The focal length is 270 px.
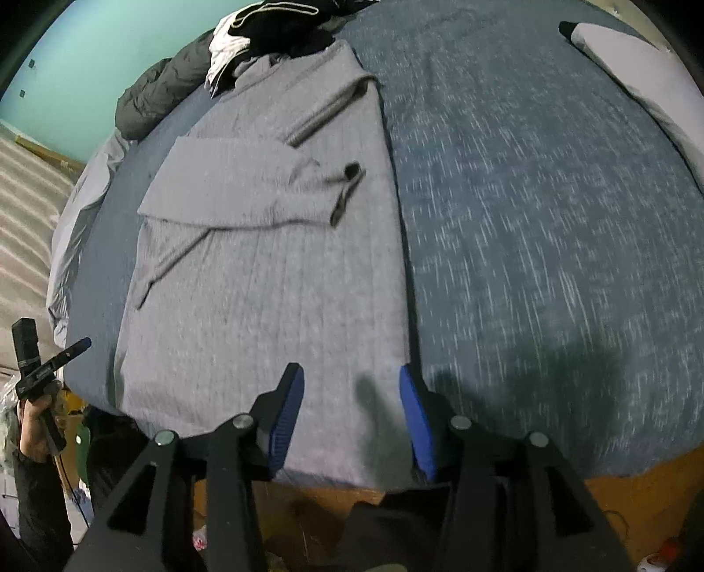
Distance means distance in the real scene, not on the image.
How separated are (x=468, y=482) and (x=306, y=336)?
14.1 cm

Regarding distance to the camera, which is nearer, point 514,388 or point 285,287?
point 514,388

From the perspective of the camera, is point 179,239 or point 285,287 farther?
point 179,239

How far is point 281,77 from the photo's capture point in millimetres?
339

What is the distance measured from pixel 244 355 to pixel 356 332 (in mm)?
93

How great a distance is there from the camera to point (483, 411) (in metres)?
0.124

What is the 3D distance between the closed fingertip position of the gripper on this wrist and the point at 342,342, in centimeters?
4.1

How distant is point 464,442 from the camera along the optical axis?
0.068m

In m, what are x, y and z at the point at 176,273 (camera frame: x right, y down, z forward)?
(-0.212, -0.033, 0.280)

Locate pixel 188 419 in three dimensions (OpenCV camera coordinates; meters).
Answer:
(-0.147, 0.108, 0.197)

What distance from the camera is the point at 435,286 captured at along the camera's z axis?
6.09 inches

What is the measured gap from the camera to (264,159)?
0.256m

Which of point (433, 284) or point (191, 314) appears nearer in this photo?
point (433, 284)

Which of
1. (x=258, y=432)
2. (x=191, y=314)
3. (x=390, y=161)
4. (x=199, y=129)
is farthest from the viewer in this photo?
(x=199, y=129)

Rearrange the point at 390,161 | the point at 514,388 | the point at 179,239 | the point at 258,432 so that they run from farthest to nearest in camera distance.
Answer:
1. the point at 179,239
2. the point at 390,161
3. the point at 514,388
4. the point at 258,432

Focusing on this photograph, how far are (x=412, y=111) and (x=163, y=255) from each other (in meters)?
0.353

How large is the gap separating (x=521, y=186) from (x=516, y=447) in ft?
0.539

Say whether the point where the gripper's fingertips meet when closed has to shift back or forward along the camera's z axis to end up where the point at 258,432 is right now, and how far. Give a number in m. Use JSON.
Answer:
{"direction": "back", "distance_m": 0.054}

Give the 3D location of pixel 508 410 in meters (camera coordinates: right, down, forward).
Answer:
(0.084, 0.058, 0.118)

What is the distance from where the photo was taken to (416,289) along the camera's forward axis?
0.526 feet

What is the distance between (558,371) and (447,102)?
26.2 centimetres

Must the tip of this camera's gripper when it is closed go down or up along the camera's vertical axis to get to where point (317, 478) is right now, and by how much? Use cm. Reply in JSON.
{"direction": "down", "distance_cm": 8.0}

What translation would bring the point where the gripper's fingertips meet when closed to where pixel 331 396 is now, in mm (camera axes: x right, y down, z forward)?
(-13, 23, 31)

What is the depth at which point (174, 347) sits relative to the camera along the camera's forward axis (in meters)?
0.234

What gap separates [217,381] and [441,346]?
175 mm

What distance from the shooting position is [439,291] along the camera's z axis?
15.3cm

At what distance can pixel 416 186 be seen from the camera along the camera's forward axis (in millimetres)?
187
